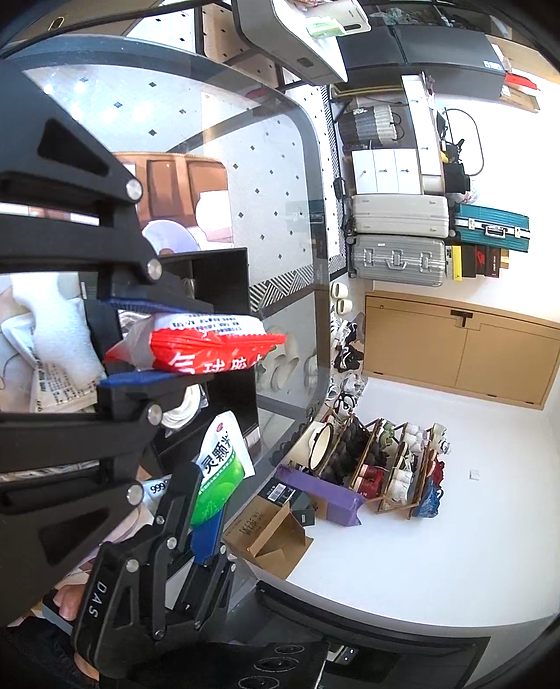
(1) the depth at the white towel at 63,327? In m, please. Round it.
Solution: 0.13 m, roughly.
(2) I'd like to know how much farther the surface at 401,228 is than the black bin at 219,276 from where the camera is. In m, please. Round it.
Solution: Just about 1.32 m.
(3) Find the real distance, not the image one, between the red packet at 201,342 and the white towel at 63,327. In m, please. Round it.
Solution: About 0.11 m apart.
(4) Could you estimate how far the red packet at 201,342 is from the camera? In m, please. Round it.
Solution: Approximately 0.09 m.
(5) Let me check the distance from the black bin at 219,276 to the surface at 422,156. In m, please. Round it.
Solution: Close to 1.87 m.
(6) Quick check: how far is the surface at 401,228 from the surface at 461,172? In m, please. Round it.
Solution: 0.66 m or so.
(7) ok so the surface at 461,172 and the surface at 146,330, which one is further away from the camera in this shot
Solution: The surface at 461,172 sits farther back.
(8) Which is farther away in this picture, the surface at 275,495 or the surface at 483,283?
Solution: Probably the surface at 483,283.
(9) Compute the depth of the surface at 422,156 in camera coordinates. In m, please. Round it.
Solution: Around 1.22 m.
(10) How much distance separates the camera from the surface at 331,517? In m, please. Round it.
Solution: The camera is 1.33 m from the surface at 331,517.
